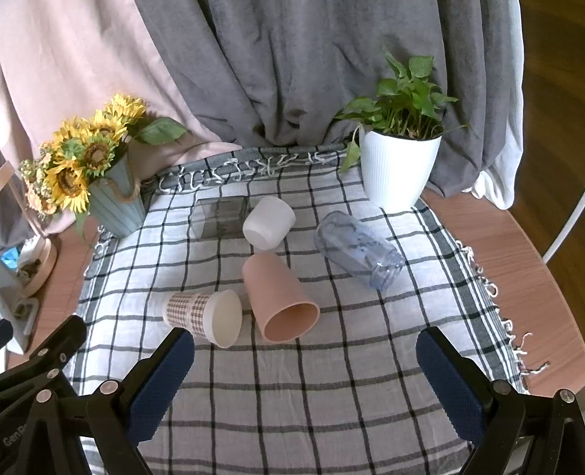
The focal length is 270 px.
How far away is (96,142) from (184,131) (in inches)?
7.28

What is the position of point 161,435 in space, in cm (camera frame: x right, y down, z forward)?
(-17.1, 24.7, 24.6)

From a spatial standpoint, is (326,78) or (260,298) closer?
(260,298)

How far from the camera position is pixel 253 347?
1.071 ft

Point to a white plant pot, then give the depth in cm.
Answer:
[398, 164], 38.9 cm

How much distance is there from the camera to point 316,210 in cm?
49.2

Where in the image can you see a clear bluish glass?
[358, 249]

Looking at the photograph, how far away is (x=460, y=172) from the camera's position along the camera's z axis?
0.450 meters

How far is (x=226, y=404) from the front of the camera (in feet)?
0.907

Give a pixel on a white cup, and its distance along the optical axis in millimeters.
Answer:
[268, 222], 405 millimeters

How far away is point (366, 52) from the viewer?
0.411 metres

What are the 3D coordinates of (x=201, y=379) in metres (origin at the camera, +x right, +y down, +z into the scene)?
(-0.119, 0.180, 0.301)

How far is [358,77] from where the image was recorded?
0.474 metres

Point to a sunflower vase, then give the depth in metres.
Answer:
(116, 202), 0.442 metres

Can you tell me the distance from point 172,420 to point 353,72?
666 millimetres

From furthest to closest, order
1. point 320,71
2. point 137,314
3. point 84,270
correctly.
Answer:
point 84,270 → point 320,71 → point 137,314

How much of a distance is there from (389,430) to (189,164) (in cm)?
61.5

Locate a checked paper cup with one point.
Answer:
(204, 315)

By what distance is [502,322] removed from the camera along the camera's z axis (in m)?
0.289

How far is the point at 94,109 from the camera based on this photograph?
424 millimetres

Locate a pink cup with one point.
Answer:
[279, 299]

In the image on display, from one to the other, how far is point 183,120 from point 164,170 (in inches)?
4.93

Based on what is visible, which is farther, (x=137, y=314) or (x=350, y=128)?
(x=350, y=128)
